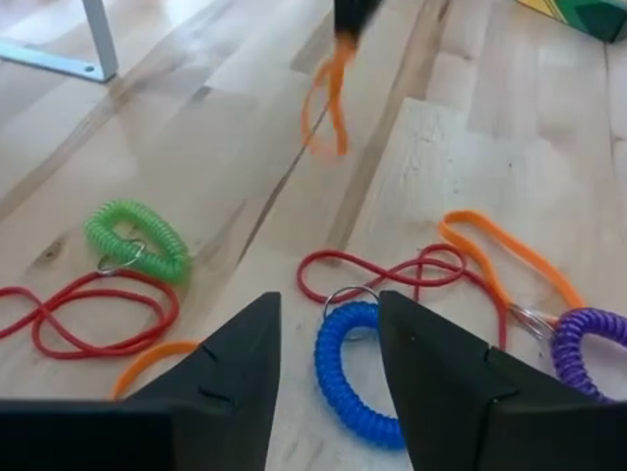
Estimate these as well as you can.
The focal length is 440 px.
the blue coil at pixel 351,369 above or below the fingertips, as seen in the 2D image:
below
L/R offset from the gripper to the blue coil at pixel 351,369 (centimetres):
right: 1.3
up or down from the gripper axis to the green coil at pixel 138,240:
down
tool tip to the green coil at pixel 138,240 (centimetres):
13.2
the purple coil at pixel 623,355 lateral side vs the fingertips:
right
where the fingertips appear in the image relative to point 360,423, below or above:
above
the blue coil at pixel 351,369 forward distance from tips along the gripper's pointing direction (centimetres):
4.8
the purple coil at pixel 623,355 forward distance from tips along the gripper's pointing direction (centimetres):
5.6
